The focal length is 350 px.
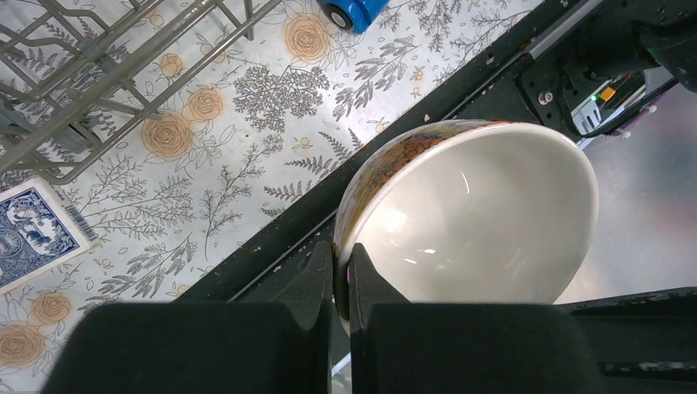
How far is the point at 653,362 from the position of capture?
11.6 cm

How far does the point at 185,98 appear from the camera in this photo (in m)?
0.295

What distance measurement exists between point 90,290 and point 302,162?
0.212m

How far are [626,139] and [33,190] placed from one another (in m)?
0.591

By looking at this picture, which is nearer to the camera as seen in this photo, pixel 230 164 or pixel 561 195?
pixel 561 195

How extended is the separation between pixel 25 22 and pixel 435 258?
13.31 inches

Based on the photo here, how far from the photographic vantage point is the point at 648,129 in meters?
0.421

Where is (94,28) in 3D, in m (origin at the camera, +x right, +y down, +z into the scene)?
(-0.199, -0.135, 0.272)

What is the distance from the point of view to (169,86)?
11.38 inches

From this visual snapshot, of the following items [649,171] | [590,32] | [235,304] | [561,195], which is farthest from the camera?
[649,171]

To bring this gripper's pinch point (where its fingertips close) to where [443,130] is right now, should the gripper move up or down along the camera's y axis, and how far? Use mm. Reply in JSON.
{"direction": "up", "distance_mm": 44}

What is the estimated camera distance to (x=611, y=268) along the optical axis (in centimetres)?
44.2

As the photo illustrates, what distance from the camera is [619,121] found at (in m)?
0.402

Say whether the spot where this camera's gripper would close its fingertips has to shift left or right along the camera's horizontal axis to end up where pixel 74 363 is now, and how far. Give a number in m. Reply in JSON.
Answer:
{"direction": "left", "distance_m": 0.022}

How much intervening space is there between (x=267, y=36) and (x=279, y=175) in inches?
4.74

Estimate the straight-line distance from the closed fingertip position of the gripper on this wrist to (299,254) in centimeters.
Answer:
19.8

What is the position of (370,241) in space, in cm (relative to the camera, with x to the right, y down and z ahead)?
(1.0, 2.1, 17.8)

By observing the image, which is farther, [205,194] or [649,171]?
[649,171]

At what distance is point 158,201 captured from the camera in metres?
0.302

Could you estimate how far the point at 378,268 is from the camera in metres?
0.181

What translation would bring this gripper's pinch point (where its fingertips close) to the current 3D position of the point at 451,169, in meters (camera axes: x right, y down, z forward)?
(0.053, -0.034, 0.029)

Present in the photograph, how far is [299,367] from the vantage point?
48 mm

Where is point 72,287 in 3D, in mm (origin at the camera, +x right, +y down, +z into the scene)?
(-234, 73, 295)

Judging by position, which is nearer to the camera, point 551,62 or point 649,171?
point 551,62

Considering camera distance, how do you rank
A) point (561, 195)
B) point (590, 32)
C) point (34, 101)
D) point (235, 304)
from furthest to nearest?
1. point (590, 32)
2. point (34, 101)
3. point (561, 195)
4. point (235, 304)

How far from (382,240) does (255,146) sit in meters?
0.180

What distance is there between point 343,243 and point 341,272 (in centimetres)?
1.7
